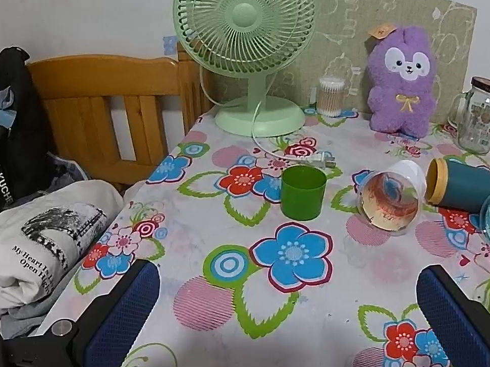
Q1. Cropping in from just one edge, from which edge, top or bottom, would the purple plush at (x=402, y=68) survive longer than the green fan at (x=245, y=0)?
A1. Top.

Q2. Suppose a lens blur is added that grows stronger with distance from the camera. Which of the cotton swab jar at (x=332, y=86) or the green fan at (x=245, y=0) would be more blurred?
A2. The cotton swab jar.

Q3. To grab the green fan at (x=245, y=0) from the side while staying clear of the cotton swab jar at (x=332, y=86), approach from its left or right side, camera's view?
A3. Left.

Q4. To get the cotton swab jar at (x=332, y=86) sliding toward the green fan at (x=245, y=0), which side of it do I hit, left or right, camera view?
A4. Right.

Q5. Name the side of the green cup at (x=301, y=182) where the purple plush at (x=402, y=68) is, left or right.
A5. Right.

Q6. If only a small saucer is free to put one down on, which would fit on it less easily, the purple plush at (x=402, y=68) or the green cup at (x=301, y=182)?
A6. The purple plush.

